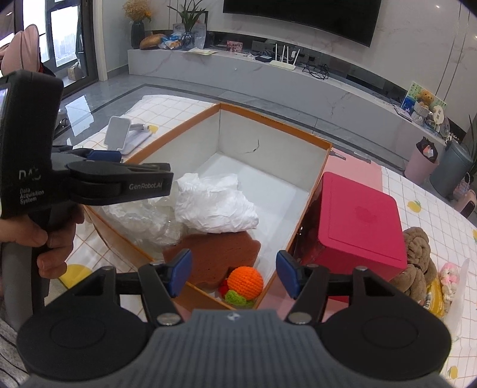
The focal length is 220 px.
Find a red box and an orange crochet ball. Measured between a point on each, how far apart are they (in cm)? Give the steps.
Red box: at (360, 231), depth ≈ 20.9 cm
Orange crochet ball: at (246, 281), depth ≈ 22.9 cm
Difference in the image plane ≈ 13.2 cm
Depth difference = 22.9 - 20.9 = 2.0 cm
Total distance = √(difference in the image plane² + depth difference²) = √(13.2² + 2.0²) = 13.4 cm
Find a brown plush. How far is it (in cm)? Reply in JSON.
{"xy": [419, 274], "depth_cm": 23.9}
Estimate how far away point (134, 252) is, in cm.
20.0
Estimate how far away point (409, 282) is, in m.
0.240
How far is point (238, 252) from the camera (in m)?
0.278
